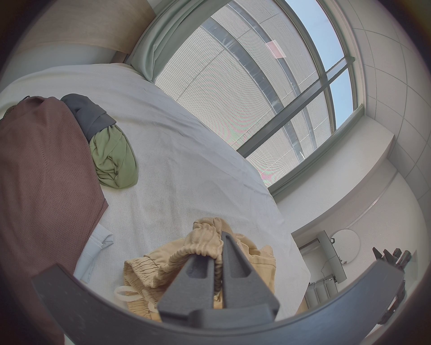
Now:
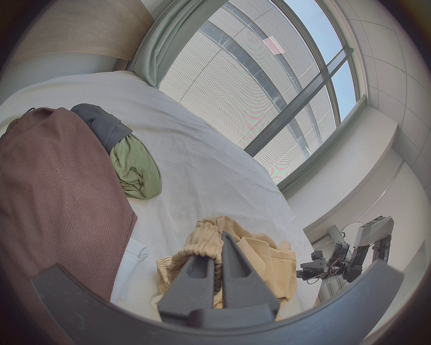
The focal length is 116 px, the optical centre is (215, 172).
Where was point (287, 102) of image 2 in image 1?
[284, 106]
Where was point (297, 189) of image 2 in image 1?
[289, 193]
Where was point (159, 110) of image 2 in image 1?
[149, 104]
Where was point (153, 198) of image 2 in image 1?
[127, 189]
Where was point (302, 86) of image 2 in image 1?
[301, 91]
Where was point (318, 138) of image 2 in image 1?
[313, 144]
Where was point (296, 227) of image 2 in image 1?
[283, 230]
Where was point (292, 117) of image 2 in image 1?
[287, 120]
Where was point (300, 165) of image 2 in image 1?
[292, 170]
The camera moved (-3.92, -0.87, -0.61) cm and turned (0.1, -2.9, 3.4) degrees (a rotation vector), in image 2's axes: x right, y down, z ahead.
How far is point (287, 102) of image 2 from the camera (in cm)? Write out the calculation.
In image 1: (284, 106)
Lens distortion: too large to triangulate
Depth by eye ≈ 119.3 cm
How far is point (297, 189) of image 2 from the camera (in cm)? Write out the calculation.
In image 1: (289, 193)
Lens distortion: too large to triangulate
Depth by eye ≈ 179.8 cm
